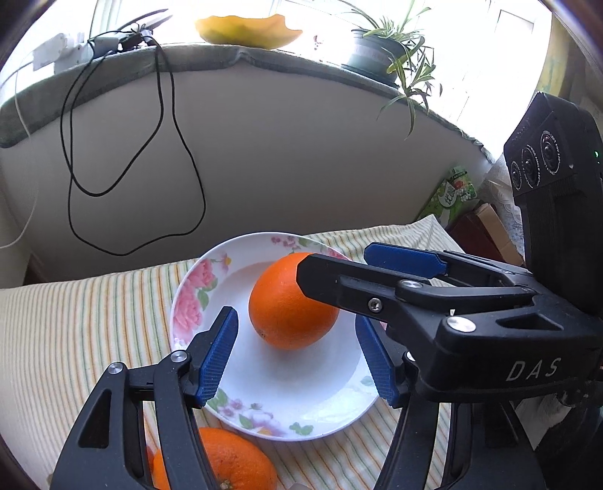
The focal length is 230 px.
Q1. If I'm looking through this camera, how far away is the cloth-covered sill at 234,57?
A1. 22.0 cm

Q2. distance the cloth-covered sill at 234,57 and point 305,150
A2. 22.2 cm

Q3. Tell me how far into the scene point 460,111 sits, measured from the camera.
A3. 134.2 cm

Q4. What's the range from the camera to point 166,242?
A4. 41.5 cm

Q5. How far is point 380,118 from me, looking through this camera?
A5. 40.3 cm

Q6. How far do you reckon point 252,135 is from point 380,118?
A6. 26.9 cm

Q7. If I'm looking through this camera, how far away is point 324,359?
A7. 18.0 cm

Q8. camera to point 188,264 distance pls
A8. 21.2 cm

